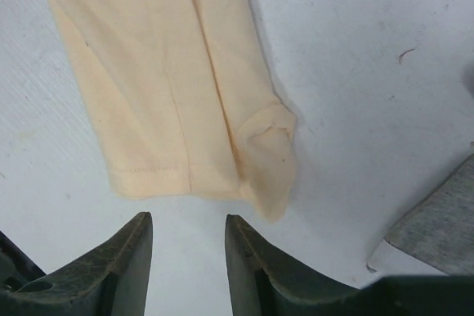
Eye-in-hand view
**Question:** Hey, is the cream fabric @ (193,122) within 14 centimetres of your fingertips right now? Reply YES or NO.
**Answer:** YES

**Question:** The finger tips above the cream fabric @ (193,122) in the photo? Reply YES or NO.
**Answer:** NO

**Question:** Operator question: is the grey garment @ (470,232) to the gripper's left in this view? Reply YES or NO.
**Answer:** NO

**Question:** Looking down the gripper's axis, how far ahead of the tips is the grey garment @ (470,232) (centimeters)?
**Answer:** 1.1 centimetres

